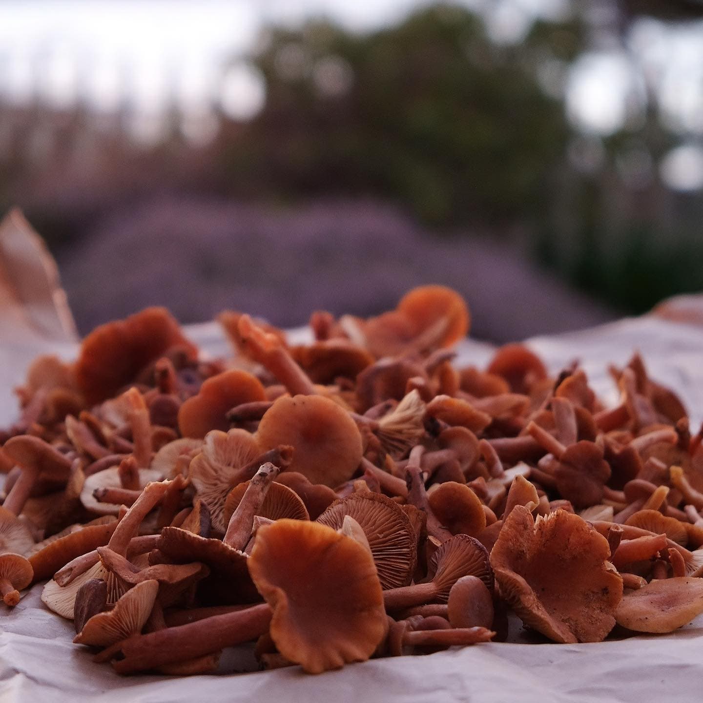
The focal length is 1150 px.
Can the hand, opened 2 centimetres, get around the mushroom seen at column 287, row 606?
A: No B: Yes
A
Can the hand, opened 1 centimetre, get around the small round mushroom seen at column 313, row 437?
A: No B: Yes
A
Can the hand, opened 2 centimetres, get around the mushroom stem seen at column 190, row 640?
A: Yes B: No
A
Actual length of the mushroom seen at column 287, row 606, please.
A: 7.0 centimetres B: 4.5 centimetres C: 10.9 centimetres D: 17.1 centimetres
A
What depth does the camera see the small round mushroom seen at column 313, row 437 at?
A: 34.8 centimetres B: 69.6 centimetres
A
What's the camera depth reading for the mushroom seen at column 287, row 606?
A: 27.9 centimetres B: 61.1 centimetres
A
